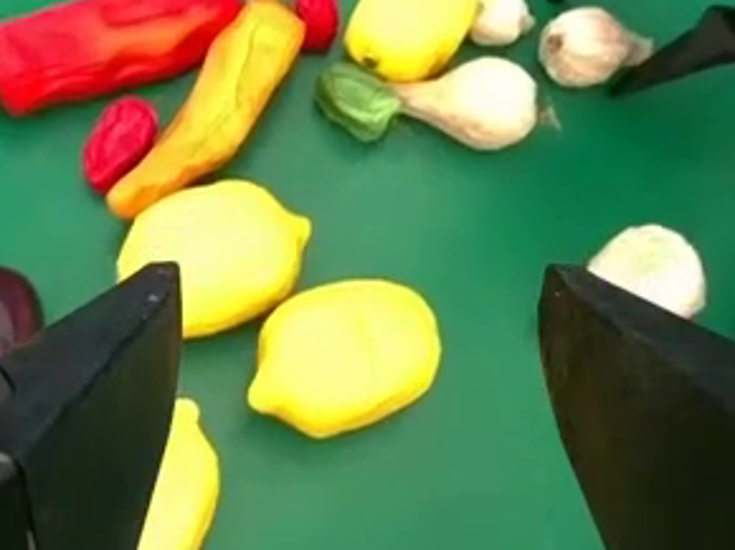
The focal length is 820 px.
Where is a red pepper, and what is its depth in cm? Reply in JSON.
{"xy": [112, 41], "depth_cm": 33.4}
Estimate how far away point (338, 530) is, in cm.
27.3
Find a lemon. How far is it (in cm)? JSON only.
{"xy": [348, 348], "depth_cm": 26.4}
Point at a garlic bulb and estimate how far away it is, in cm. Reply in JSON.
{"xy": [586, 49], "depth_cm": 38.2}
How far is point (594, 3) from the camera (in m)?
0.43
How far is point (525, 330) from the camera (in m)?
0.32
